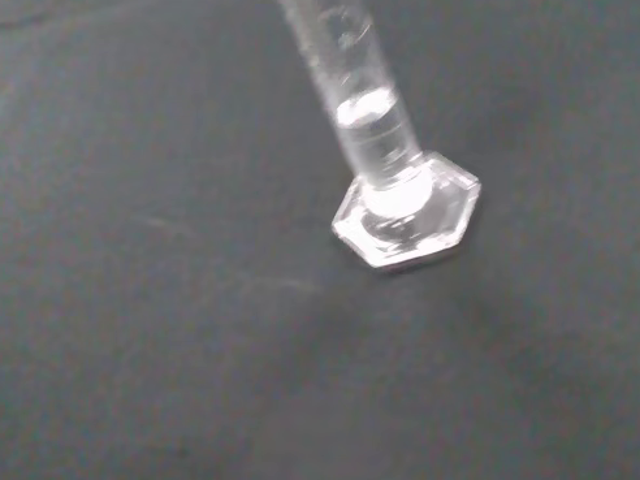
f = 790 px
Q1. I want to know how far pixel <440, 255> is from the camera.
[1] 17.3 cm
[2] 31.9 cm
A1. [2] 31.9 cm

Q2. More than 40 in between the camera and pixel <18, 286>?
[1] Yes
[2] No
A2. [2] No

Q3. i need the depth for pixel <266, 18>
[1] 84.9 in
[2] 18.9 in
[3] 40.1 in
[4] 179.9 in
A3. [2] 18.9 in

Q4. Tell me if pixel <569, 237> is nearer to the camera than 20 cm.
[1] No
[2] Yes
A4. [1] No

